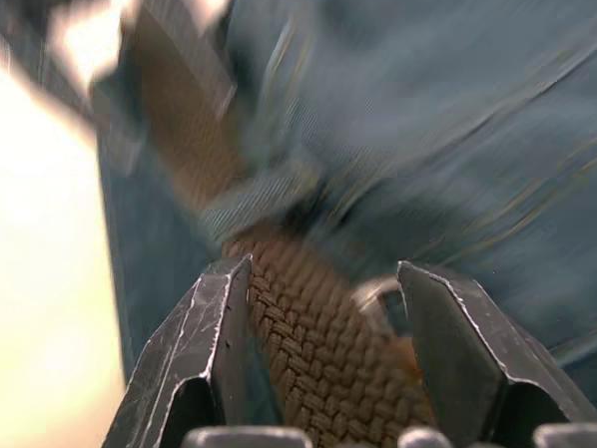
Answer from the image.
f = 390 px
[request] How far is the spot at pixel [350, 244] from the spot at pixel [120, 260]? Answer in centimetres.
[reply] 9.8 cm
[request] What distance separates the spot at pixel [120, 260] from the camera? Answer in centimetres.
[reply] 16.3 cm
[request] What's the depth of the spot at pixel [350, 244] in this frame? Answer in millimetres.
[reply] 130 mm
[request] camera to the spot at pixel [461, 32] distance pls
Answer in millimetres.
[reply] 167 mm
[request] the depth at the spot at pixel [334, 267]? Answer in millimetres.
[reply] 119 mm
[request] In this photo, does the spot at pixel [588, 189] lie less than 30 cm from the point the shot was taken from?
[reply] yes
